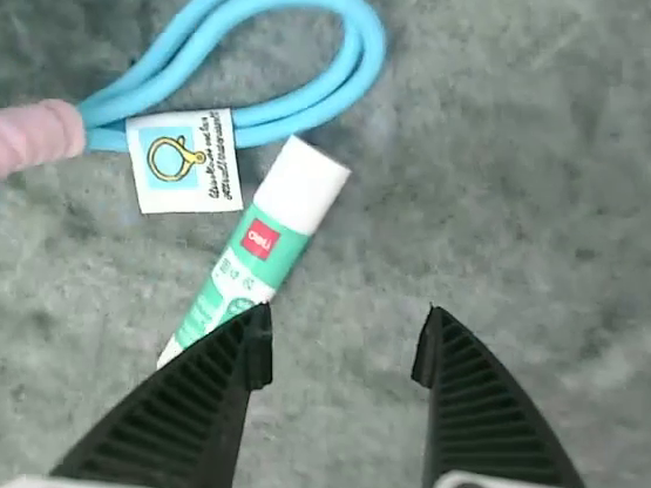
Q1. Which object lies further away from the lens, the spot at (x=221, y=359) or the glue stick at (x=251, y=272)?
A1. The glue stick at (x=251, y=272)

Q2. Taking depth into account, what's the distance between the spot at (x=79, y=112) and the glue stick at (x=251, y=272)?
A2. Around 0.067 meters

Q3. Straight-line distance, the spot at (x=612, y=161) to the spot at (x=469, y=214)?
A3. Around 0.047 meters

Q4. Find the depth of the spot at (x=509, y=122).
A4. Around 0.164 meters

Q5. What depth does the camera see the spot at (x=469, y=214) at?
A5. Around 0.170 meters

